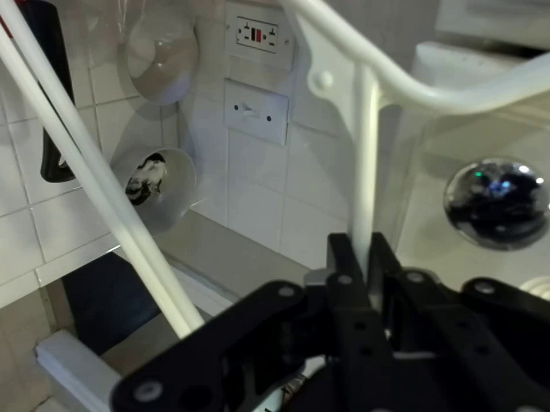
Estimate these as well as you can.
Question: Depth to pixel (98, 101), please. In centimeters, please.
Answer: 57.9 centimeters

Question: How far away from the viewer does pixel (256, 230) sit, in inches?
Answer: 27.6 inches

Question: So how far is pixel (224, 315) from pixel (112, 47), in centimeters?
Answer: 52.9 centimeters

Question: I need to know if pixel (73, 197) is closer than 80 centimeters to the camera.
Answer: Yes

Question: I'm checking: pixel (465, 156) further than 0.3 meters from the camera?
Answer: No

